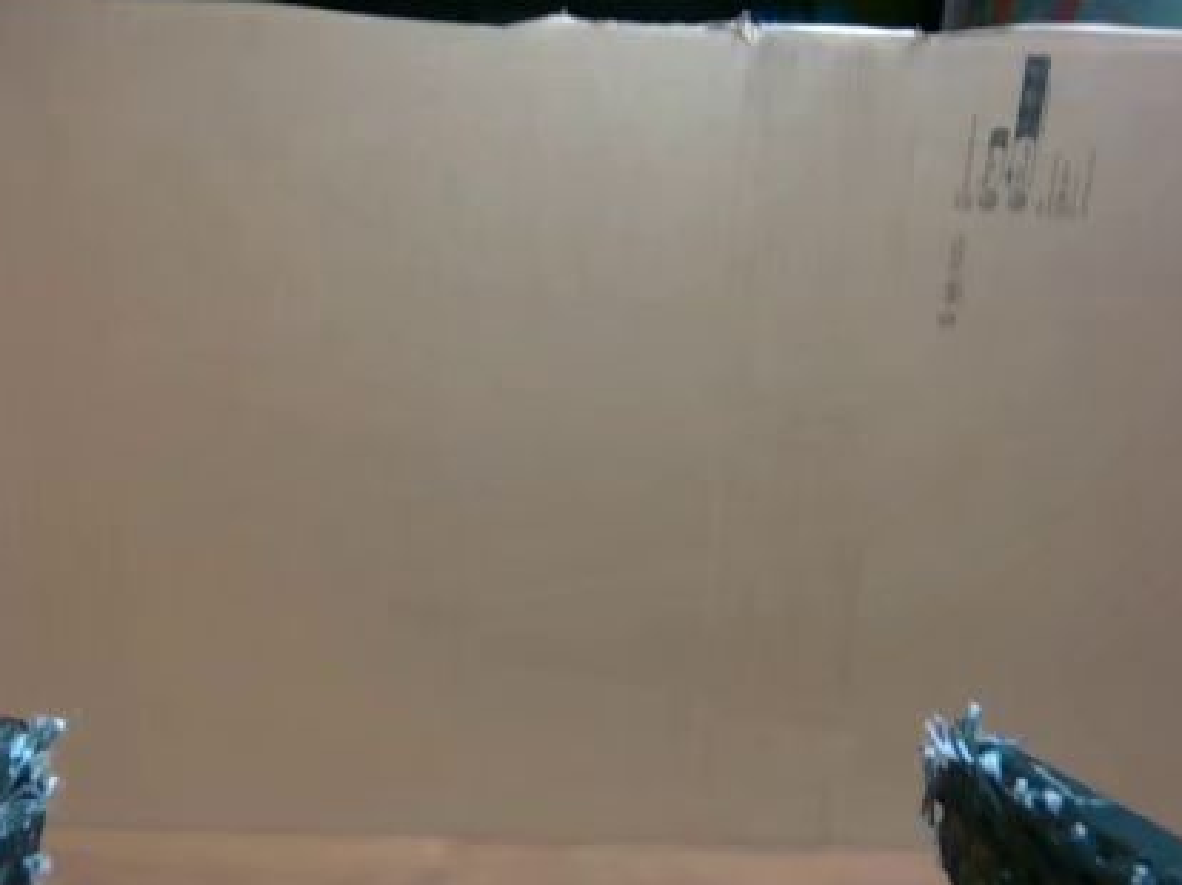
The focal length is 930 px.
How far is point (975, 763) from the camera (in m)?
0.09
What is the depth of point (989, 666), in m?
0.87
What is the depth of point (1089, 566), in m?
0.85
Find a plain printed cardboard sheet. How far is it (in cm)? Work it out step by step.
Position in the image: (600, 406)
Edges: (633, 837), (656, 30)
Span in pixels = sqrt((656 - 633)^2 + (837 - 30)^2) = 807 px
True span ≈ 73.5 cm
Distance = focal length * true span / span in pixels = 930 * 73.5 / 807 = 84.7 cm
